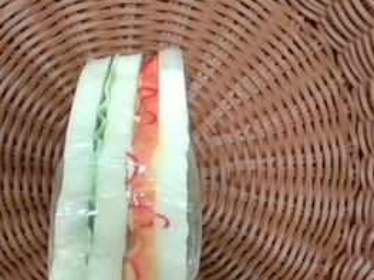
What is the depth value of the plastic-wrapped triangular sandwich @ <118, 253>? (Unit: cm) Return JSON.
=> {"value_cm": 19.1}
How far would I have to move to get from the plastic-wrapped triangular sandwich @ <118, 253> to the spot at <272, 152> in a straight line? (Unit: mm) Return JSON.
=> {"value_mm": 111}
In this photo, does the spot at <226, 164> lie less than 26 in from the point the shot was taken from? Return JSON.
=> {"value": true}
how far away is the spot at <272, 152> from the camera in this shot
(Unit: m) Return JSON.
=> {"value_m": 0.274}
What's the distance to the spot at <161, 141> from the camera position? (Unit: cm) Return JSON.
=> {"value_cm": 21.8}
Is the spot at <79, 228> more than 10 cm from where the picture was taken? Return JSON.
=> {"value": true}
